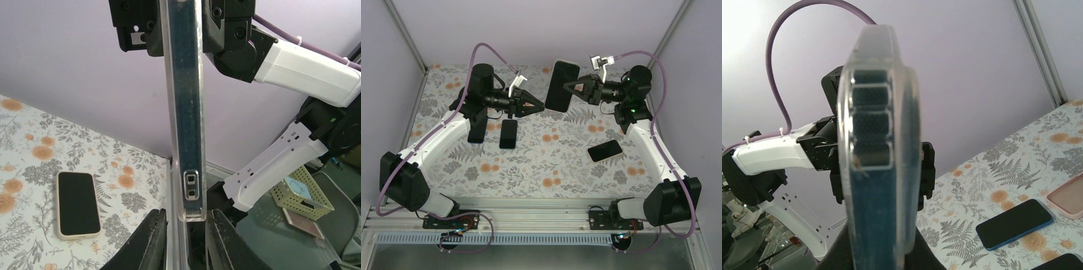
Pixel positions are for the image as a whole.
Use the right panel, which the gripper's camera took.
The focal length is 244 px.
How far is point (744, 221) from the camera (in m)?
1.39
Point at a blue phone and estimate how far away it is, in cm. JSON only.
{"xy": [1017, 223], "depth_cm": 51.0}
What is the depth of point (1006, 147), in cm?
73.5
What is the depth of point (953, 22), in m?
0.70
